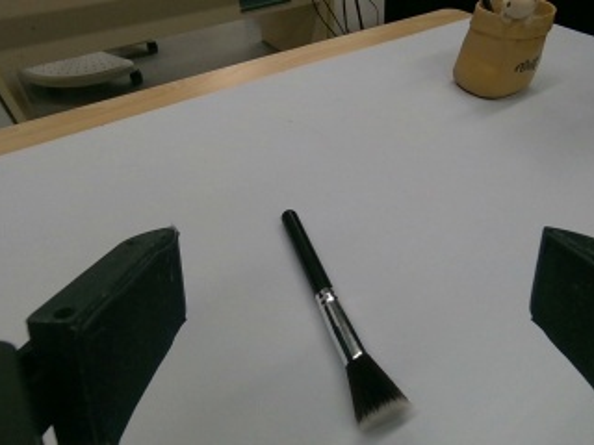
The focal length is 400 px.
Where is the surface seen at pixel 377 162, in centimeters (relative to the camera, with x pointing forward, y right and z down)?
(33.4, 6.8, -5.0)

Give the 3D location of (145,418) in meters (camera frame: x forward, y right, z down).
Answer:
(0.196, -0.072, 0.094)

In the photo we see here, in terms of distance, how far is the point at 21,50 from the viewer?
3.914 ft

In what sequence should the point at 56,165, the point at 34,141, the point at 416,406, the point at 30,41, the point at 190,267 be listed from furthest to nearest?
the point at 30,41, the point at 34,141, the point at 56,165, the point at 190,267, the point at 416,406

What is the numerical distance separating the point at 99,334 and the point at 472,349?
0.20 meters

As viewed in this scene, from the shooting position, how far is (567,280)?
0.266ft

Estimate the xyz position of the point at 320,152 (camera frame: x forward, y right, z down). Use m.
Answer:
(0.346, 0.020, -0.060)

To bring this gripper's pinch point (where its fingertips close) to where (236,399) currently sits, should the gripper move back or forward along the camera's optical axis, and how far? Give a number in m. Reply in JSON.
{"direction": "forward", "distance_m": 0.087}

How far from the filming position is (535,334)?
0.704 feet

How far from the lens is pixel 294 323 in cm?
22.9

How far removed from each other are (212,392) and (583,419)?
7.04 inches

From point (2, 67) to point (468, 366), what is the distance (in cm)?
145.6

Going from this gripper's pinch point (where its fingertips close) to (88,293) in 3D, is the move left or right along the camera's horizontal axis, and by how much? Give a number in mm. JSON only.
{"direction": "left", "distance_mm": 49}

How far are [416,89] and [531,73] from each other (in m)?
0.11

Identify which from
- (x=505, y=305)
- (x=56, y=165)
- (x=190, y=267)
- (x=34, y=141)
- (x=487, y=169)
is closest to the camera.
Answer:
(x=505, y=305)

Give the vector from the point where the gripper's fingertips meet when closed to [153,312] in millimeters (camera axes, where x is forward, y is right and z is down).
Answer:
(-33, -43, 10)

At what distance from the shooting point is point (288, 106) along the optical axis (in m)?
0.41

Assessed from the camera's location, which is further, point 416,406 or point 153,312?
point 416,406

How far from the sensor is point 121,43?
1.32 metres

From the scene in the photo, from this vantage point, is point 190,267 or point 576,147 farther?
point 576,147

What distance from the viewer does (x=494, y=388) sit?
19.6 cm

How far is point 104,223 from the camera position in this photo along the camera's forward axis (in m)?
0.30

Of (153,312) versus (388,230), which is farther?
(388,230)

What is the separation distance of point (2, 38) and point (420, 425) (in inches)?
56.67

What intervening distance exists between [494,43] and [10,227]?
435 mm

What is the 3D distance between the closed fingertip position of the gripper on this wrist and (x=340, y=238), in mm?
162

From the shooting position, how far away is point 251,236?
0.28 m
